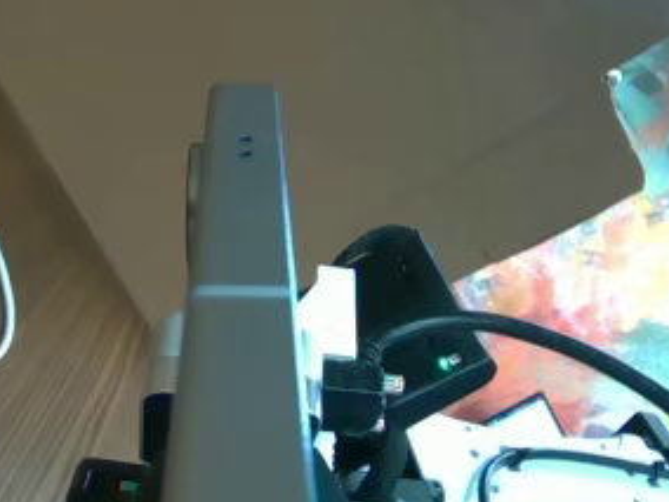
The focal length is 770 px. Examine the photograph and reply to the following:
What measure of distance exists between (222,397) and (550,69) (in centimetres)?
90.9

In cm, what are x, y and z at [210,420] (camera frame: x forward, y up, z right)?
(7.5, -1.7, -1.2)

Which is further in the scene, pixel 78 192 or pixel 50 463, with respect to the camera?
pixel 78 192

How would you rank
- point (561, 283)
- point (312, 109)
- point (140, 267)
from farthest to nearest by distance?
point (561, 283) > point (140, 267) > point (312, 109)

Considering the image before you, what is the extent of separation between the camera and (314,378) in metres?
0.184

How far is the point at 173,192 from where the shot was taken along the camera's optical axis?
0.957 m

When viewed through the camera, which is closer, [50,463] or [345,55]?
[50,463]

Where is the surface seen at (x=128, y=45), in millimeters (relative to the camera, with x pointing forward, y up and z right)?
(895, 249, -250)

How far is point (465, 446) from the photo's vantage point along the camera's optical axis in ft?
1.231

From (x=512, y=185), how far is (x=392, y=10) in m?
0.259

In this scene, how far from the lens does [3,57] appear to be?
0.895 metres

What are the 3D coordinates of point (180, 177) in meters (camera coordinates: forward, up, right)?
(0.952, 0.093, -0.197)

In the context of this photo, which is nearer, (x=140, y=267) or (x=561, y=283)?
(x=140, y=267)

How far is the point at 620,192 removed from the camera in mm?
979

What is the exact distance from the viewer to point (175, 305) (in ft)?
3.321

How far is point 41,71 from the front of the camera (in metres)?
0.903

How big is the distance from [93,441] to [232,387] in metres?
0.727

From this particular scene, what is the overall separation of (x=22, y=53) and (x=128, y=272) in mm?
310

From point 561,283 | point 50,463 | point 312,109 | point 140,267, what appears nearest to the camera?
point 50,463

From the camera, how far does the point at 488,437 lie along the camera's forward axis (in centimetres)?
39.1

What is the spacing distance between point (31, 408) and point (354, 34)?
545 millimetres

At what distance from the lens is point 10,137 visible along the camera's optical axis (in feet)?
2.834

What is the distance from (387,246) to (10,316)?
51.9 cm
